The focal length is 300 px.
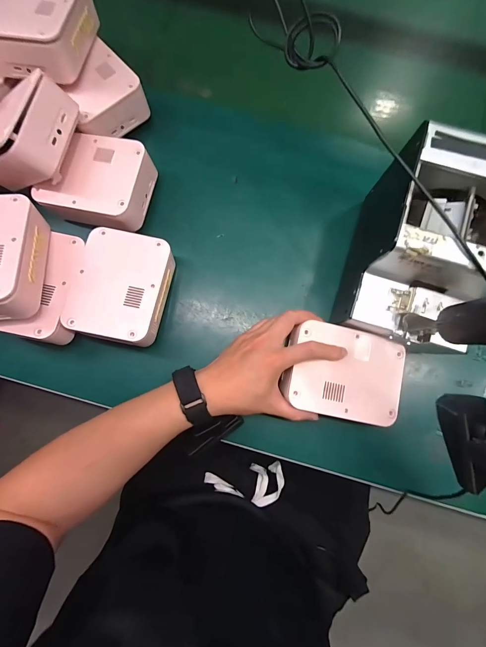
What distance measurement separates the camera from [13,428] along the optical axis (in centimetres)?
112.2

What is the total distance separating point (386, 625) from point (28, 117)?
1586mm

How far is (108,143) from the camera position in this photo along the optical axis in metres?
0.362

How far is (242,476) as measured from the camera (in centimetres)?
46.4

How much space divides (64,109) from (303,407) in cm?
41.4

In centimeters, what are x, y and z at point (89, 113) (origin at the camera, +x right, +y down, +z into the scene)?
(-18.5, -25.3, 36.3)

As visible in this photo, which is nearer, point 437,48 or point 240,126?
point 240,126

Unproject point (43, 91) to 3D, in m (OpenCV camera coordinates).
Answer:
(-0.204, -0.237, 0.307)

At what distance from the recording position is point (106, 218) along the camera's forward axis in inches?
13.83

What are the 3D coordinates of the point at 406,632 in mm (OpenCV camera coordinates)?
(538, 1019, 993)

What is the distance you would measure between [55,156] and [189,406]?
305 millimetres

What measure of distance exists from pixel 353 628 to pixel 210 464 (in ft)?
3.607

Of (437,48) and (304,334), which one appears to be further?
(437,48)

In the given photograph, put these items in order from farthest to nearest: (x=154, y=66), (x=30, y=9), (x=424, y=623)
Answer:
(x=424, y=623), (x=154, y=66), (x=30, y=9)

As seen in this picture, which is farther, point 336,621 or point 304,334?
point 336,621

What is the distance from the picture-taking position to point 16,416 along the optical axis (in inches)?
43.31

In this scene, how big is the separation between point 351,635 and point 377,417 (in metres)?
1.206

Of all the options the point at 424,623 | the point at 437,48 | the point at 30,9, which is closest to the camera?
the point at 30,9

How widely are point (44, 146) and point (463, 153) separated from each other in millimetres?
405

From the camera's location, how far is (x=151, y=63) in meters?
0.419

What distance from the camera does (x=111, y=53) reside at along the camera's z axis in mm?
380

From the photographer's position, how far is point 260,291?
406 millimetres

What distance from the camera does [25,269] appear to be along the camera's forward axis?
30.0cm
